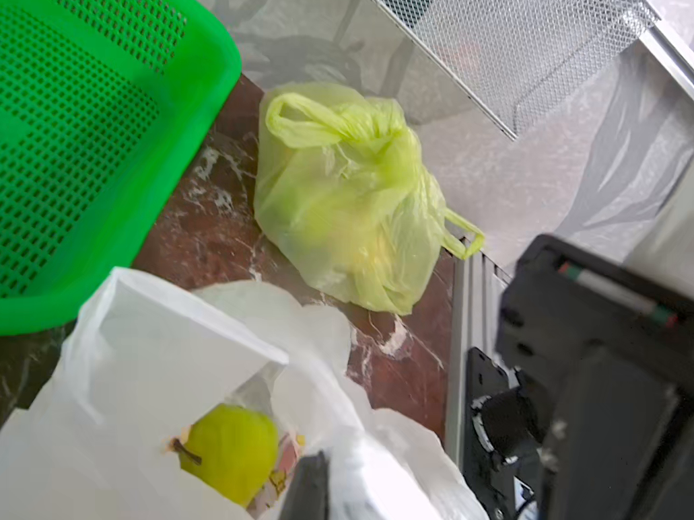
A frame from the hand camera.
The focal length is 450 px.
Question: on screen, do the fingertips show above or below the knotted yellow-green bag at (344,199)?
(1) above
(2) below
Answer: 2

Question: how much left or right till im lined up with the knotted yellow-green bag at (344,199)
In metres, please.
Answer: Right by 0.016 metres

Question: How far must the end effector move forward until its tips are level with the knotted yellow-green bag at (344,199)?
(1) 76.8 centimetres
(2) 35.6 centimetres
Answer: 2

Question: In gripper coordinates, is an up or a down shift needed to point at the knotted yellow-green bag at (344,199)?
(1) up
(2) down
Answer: 2

